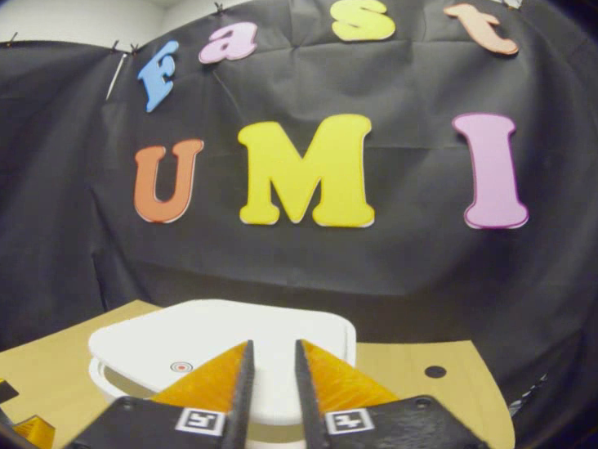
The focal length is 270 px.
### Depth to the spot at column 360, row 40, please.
55.9cm

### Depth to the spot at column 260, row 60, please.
66.3cm

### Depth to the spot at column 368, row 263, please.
60.2cm

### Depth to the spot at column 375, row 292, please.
59.7cm

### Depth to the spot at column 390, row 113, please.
56.2cm

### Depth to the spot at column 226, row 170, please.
71.2cm

